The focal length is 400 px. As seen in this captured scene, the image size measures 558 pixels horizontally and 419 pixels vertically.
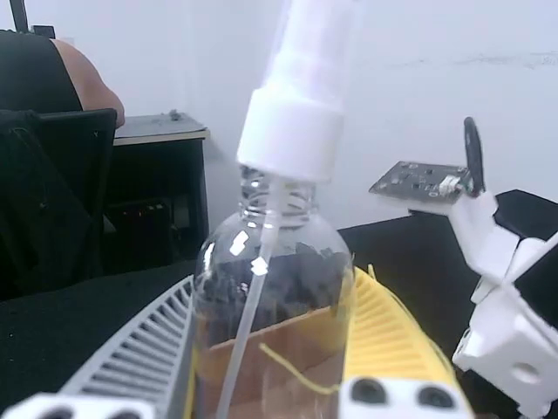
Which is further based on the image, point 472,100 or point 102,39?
point 102,39

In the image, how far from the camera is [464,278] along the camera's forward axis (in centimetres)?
46.8

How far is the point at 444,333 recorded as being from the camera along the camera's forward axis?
1.244 ft

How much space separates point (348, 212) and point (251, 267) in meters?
1.239

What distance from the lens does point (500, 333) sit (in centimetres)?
17.1

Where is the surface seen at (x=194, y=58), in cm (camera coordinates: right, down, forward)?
(-34.0, -66.5, 182.0)

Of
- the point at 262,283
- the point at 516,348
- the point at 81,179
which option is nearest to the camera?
the point at 262,283

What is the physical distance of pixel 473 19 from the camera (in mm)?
833

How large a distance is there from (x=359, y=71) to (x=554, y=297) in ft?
3.566

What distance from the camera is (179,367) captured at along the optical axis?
0.089 m

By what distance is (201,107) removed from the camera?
1.879 metres

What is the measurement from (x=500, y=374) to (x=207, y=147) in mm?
1759

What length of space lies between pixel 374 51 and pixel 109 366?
1.150 meters

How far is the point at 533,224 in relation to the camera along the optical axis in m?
0.619

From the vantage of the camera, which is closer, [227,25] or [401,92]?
[401,92]

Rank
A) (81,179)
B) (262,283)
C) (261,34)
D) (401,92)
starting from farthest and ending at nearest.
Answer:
(261,34), (401,92), (81,179), (262,283)

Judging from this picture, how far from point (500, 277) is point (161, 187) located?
1658 millimetres

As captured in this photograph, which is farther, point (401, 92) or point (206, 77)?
point (206, 77)

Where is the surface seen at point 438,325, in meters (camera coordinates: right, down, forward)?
(0.166, 0.118, 0.391)

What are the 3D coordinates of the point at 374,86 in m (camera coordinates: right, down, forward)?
(0.294, -0.328, 1.110)

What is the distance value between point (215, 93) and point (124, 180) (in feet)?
1.849

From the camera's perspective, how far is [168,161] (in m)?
1.703

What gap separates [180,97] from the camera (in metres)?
1.906
